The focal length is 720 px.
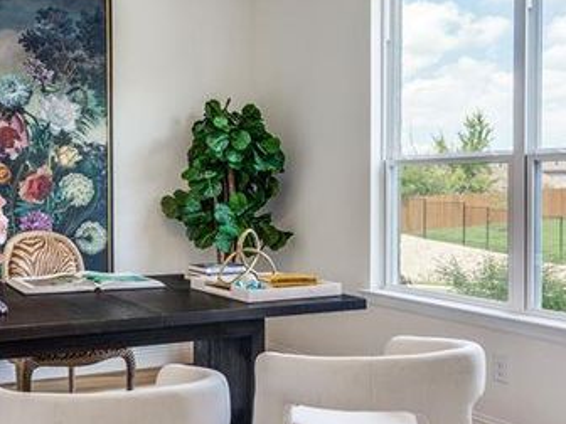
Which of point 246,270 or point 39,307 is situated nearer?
point 39,307

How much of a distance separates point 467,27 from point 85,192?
2234 mm

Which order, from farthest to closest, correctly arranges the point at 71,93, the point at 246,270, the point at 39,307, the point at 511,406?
the point at 71,93 → the point at 511,406 → the point at 246,270 → the point at 39,307

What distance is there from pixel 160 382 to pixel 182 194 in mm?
2704

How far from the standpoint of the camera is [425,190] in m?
3.87

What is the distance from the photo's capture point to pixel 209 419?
60.6 inches

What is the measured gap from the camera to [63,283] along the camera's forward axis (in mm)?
2702

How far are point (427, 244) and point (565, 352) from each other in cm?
93

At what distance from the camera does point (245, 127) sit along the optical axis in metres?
4.46

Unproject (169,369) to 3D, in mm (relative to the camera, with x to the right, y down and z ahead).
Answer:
(-290, 392, 1795)

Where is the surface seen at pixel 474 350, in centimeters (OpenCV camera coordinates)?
(47, 36, 200)

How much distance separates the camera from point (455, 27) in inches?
146

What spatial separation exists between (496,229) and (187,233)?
1.92 metres

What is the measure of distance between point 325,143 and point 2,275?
6.71 ft

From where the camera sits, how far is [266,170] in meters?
4.48

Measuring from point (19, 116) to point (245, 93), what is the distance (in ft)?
5.25

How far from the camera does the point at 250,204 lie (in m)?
4.49

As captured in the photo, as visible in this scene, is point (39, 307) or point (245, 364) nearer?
point (39, 307)

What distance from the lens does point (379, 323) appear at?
3959 millimetres

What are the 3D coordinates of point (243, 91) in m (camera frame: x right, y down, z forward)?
(-0.29, -0.82, 4.90)

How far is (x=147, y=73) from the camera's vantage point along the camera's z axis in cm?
448

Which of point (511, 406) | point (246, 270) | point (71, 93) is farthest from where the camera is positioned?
point (71, 93)

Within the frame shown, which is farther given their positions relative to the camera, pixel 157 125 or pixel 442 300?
pixel 157 125
